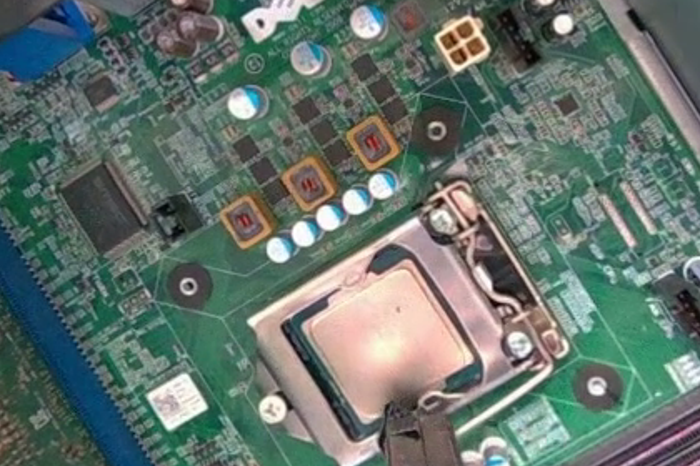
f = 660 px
[request] If air were blown at the white label located at (179, 401) from the photo's middle outward, which way would the white label located at (179, 401) be pushed, left or right?
[reply] left
[request] Laying a cloth over one half of the frame, left or right, which half leaves the part of the green motherboard located at (149, 200) covered?
[reply] left
[request] If this photo were placed immediately to the left of another photo, would the white label located at (179, 401) be closer to the join than to this photo's outer edge?
[reply] no
[request] Pushing the green motherboard located at (149, 200) rightward: does that bring it nearer the image centre?
[reply] yes
